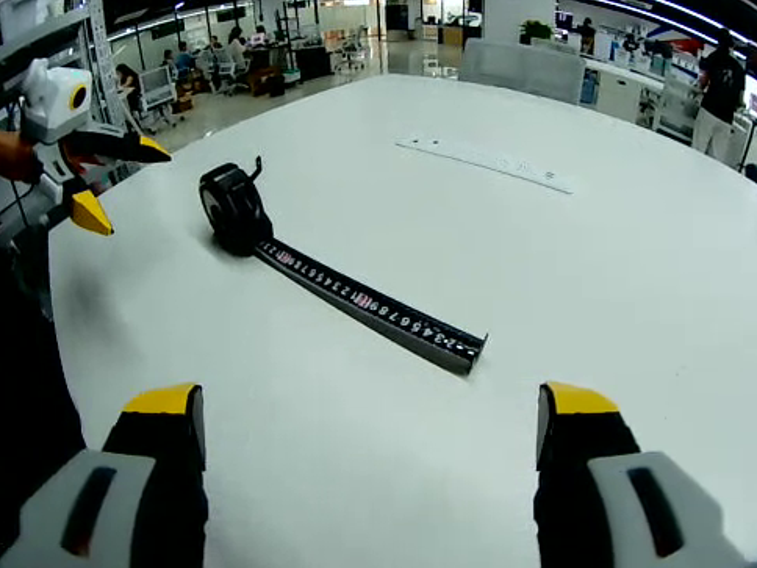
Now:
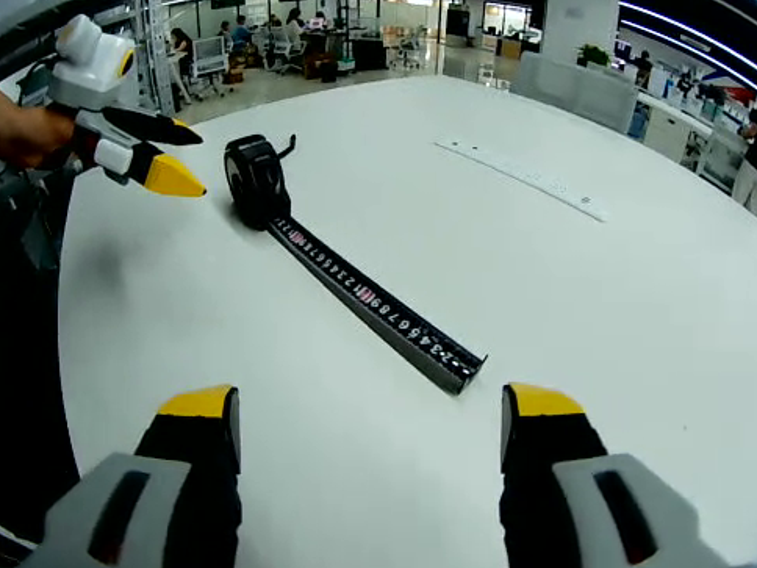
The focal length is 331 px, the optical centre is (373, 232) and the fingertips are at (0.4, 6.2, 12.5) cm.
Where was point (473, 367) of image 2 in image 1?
[477, 347]
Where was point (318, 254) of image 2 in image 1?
[309, 270]
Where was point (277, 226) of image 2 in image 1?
[263, 249]
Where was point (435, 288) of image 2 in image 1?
[422, 281]
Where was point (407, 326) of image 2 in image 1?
[408, 322]
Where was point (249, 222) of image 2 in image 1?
[234, 250]
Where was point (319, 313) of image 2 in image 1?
[316, 323]
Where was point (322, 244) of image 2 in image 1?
[311, 260]
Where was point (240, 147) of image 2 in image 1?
[215, 179]
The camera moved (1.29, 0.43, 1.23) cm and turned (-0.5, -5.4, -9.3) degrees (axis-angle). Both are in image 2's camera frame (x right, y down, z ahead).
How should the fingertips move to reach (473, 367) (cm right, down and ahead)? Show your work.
Same point in image 1: (477, 347)
Lens distortion: too large to triangulate
Depth ≈ 19.2 cm
Right of the camera ≈ 6.4 cm
Down from the camera ≈ 8.6 cm
From the fingertips = (right, down, depth) - fingertips = (6.4, 8.6, 19.2) - (0.4, 6.2, 12.5) = (6.0, 2.4, 6.7) cm
Between the fingers? no
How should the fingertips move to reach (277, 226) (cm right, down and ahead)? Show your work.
Same point in image 1: (263, 249)
Lens distortion: too large to triangulate
Depth ≈ 32.2 cm
Right of the camera ≈ -9.6 cm
Down from the camera ≈ -0.7 cm
From the fingertips = (right, down, depth) - fingertips = (-9.6, -0.7, 32.2) - (0.4, 6.2, 12.5) = (-10.0, -6.9, 19.7) cm
Between the fingers? no
